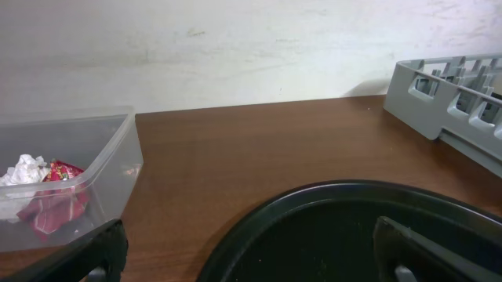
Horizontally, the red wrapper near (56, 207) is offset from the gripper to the left.
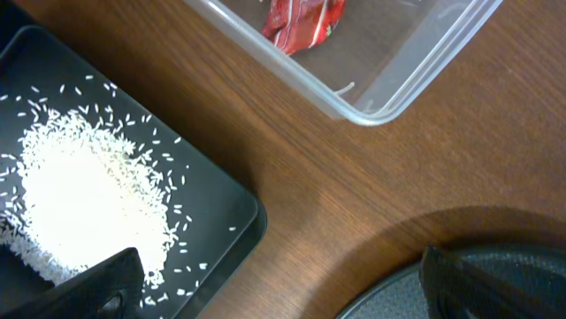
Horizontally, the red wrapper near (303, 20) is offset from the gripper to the right.
